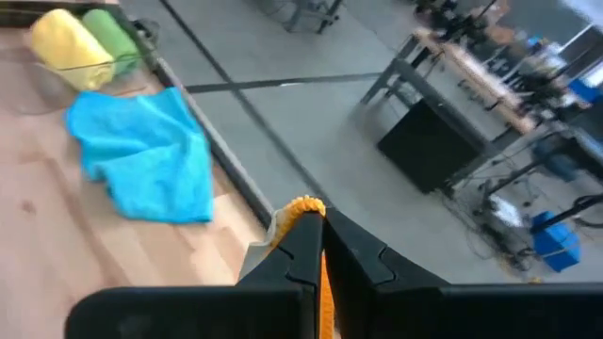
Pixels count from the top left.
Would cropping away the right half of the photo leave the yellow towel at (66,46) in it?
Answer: Yes.
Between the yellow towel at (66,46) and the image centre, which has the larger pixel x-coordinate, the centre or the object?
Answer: The centre.
